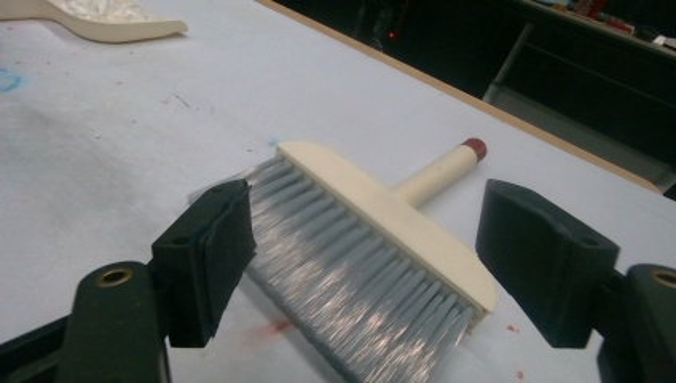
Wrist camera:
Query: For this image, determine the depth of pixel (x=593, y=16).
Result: Pixel (x=593, y=16) sits about 103.2 cm away.
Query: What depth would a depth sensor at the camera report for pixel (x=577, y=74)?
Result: Roughly 140.6 cm from the viewpoint.
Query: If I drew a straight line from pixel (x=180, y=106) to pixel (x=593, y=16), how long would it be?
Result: About 125.6 cm, straight-line.
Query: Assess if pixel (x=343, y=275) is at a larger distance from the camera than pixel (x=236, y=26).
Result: no
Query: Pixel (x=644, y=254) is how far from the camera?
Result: I'd estimate 28.2 cm.
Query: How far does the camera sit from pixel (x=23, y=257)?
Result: Somewhere near 15.4 cm.
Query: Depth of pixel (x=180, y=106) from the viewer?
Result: Looks like 27.7 cm.
